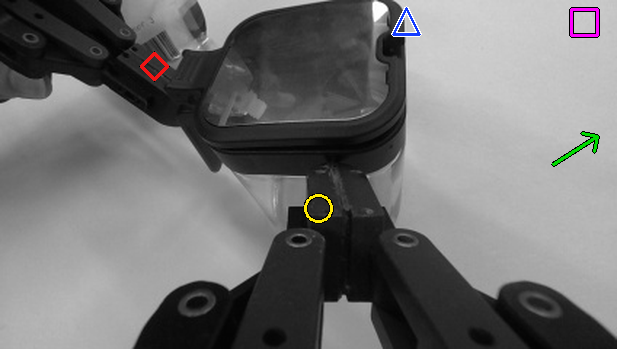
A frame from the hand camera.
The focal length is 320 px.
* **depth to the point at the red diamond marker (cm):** 15.6
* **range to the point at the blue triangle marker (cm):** 24.5
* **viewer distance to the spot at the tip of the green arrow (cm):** 16.1
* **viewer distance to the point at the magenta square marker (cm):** 20.1
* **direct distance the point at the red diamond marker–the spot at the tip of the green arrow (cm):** 22.7
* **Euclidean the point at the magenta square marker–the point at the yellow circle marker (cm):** 23.7
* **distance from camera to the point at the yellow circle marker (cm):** 8.0
